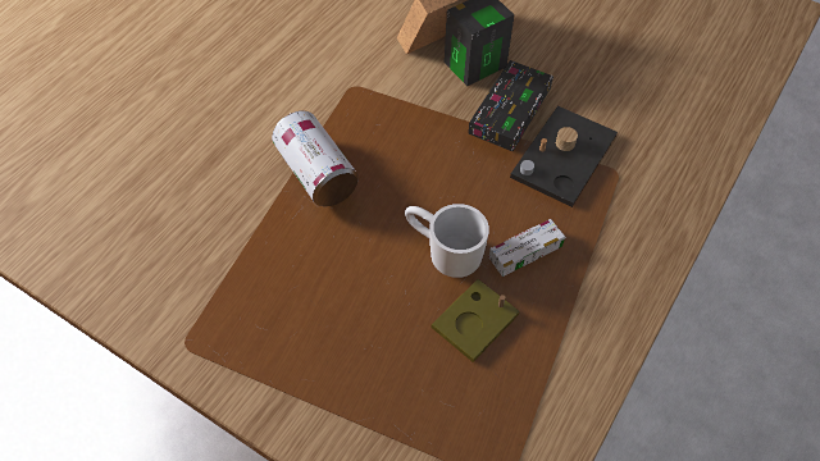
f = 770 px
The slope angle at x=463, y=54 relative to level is 90 degrees.
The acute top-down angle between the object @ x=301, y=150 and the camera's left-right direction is 58 degrees.
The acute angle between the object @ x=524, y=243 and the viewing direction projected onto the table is 60 degrees.
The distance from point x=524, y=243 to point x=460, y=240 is 8 cm.
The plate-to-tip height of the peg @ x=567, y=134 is 2 cm.
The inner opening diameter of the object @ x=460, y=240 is 6 cm.
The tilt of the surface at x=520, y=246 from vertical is 90 degrees.
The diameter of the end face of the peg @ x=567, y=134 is 3 cm.
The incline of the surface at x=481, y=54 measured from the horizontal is 90 degrees.
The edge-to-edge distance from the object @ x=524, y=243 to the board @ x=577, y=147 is 5 cm.
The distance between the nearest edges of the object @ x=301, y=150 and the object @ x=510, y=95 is 18 cm.
